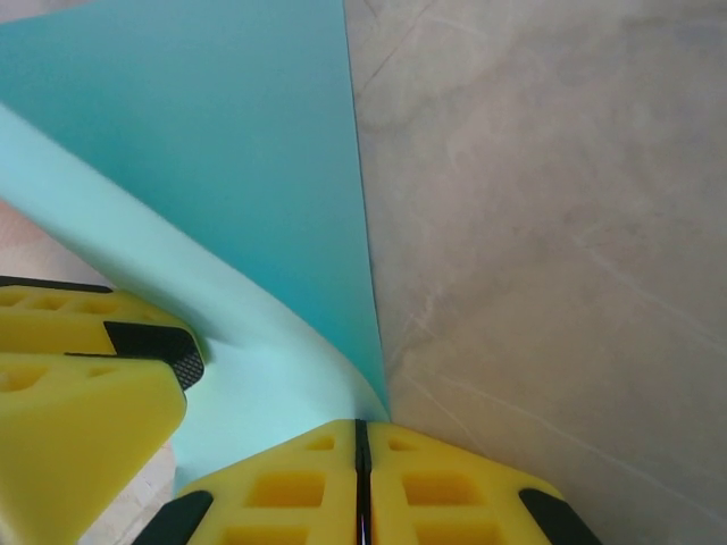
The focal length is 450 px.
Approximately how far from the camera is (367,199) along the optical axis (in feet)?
0.23

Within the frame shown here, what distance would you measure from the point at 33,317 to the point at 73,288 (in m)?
0.02

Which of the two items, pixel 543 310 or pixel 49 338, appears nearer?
pixel 543 310

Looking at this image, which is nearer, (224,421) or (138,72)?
(138,72)

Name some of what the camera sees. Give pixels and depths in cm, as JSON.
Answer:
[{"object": "paper", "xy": [227, 148], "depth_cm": 8.4}]

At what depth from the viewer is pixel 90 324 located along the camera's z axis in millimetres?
113

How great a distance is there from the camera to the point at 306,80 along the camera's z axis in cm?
6.9

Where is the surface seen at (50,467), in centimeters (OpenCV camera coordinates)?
(-5.4, 3.4, 7.8)

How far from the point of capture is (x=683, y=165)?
46 millimetres

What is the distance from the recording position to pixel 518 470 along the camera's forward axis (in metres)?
0.07

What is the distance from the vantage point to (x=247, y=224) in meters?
0.09

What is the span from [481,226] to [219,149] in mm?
52

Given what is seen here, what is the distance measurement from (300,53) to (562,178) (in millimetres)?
43

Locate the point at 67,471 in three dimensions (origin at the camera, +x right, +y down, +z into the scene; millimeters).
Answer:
(-53, 36, 81)

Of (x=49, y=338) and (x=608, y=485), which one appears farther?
(x=49, y=338)

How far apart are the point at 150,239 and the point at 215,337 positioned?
3.3 cm

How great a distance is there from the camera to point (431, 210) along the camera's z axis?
0.07 m

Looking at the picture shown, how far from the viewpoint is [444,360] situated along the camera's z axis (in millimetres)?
73
